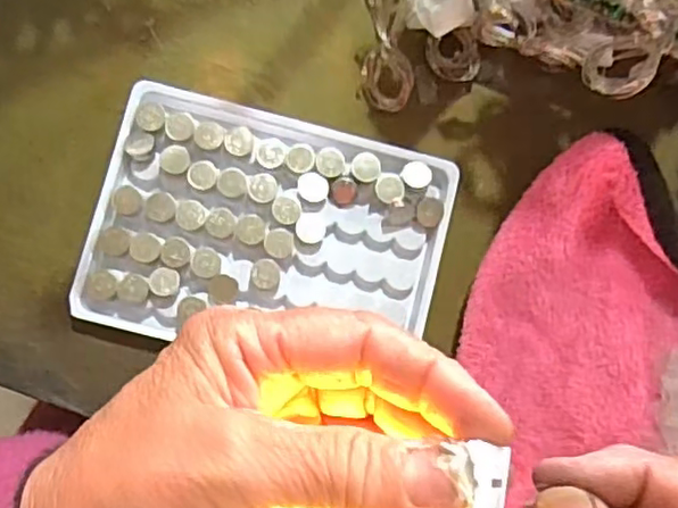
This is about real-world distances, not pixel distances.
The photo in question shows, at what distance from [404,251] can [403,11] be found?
0.090 meters

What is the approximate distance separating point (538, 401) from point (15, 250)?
205mm

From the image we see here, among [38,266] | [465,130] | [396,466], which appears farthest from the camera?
[465,130]

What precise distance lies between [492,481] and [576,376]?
0.097 metres

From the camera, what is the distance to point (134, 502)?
16.5cm

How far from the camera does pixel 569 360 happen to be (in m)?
0.273

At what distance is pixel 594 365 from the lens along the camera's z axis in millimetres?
272

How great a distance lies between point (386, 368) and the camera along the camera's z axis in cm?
20.0

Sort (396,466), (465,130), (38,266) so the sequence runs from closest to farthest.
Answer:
1. (396,466)
2. (38,266)
3. (465,130)

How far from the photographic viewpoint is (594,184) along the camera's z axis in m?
0.271

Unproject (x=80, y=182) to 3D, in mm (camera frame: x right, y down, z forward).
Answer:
(-100, -28, 269)

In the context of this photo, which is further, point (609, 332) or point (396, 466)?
point (609, 332)

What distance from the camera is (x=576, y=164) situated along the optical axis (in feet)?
0.868

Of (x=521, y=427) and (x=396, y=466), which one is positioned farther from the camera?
(x=521, y=427)

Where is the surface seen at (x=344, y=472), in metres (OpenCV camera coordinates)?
(0.001, 0.055, 0.177)

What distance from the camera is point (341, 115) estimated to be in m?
0.285

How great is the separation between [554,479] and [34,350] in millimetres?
184

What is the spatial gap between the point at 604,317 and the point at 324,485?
0.150 m

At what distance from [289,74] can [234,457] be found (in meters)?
0.167

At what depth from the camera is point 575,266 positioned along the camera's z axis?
10.98 inches

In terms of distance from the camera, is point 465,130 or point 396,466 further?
point 465,130

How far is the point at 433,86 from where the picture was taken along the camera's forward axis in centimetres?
29.0

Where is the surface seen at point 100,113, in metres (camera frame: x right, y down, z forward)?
(-0.092, -0.055, 0.273)
